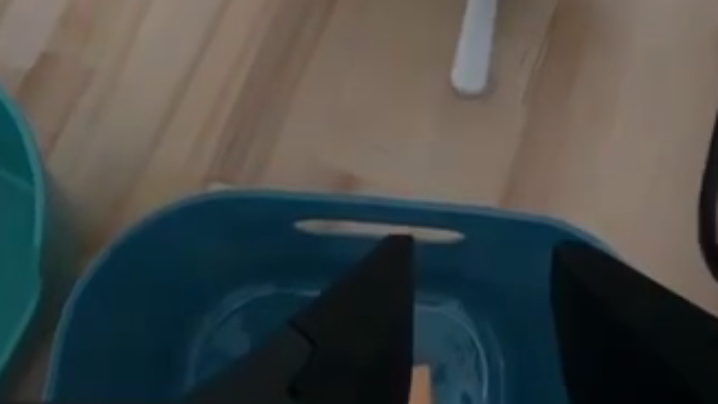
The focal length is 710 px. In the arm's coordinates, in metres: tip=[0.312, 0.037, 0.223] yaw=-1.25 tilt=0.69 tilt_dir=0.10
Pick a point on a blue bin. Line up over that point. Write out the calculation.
Blue bin: pixel (198, 282)
Where the gripper would land: (362, 354)
Error right in the picture ~ -0.070 m
Error up in the picture ~ 0.025 m
Picture right, in the arm's axes = (cos(yaw), sin(yaw)) = (cos(-1.25), sin(-1.25)) = (0.315, -0.949)
Picture up, in the arm's axes = (-sin(yaw), cos(yaw)) = (0.949, 0.315)
Move = error right * picture right + error up * picture up = -0.070 * (0.315, -0.949) + 0.025 * (0.949, 0.315) = (0.002, 0.074) m
Goal = tip + move = (0.312, 0.037) + (0.002, 0.074) = (0.314, 0.111) m
Distance to move = sqrt(0.002**2 + 0.074**2) = 0.074 m
Lined up before the move (within 0.02 m)? 0.074 >= 0.02, so no
